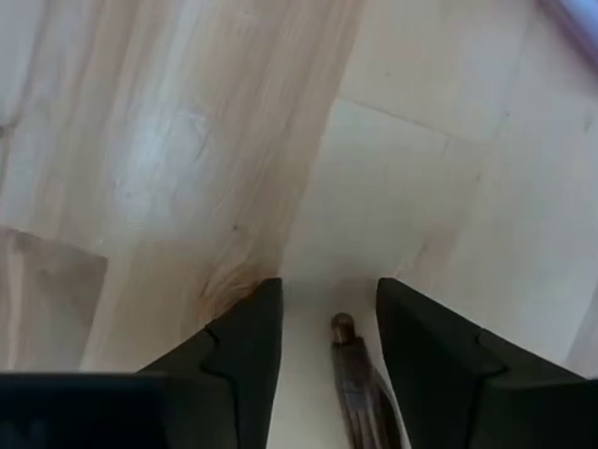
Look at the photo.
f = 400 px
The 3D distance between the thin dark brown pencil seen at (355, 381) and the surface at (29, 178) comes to 0.10 m.
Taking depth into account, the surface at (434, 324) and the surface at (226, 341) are 0.04 m apart.
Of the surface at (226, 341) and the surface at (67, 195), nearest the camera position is the surface at (226, 341).
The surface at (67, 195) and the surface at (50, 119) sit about 0.02 m from each other.
